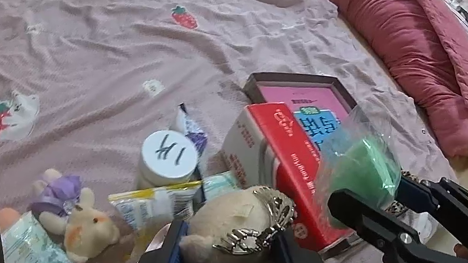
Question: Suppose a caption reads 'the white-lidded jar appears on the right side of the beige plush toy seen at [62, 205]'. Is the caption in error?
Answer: no

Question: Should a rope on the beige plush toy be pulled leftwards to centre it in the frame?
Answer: no

